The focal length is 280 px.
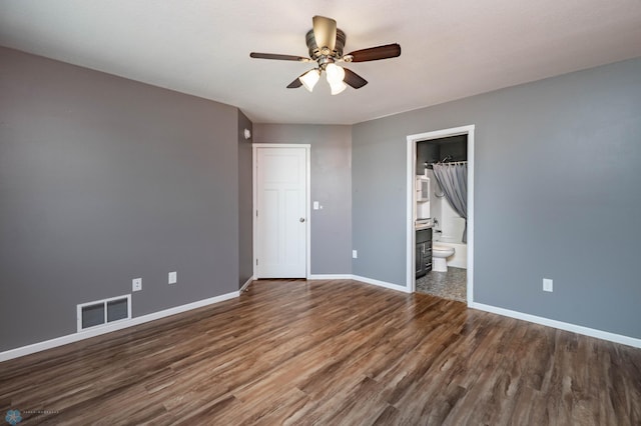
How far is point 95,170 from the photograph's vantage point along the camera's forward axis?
2.54 m

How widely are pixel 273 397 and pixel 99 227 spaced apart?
2171mm

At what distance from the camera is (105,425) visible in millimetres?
1517

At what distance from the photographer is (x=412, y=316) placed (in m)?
2.96

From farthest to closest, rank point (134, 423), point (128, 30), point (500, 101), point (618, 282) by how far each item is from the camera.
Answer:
point (500, 101), point (618, 282), point (128, 30), point (134, 423)

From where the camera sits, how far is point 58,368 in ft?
6.72

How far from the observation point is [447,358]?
7.13ft

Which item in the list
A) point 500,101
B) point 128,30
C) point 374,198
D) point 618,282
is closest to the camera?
point 128,30

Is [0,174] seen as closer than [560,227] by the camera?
Yes

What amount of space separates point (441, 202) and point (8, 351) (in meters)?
5.96

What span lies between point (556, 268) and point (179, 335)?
11.8ft

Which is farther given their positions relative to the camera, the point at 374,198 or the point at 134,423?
the point at 374,198

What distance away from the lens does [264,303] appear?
3.32m

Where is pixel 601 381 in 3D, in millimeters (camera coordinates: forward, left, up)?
(1887, -1906, -1145)

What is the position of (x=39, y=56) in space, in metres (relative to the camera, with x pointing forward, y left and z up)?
(2.24, 2.26, 1.26)

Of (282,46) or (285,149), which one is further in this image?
(285,149)

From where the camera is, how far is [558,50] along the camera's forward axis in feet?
7.14

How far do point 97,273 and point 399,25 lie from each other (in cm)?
321

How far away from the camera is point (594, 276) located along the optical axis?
249 centimetres

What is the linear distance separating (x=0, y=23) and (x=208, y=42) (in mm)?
1292

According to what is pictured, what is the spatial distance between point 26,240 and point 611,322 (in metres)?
4.93

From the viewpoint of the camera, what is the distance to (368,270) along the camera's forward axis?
13.7 feet

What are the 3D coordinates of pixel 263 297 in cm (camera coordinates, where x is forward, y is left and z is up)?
(353, 72, -107)
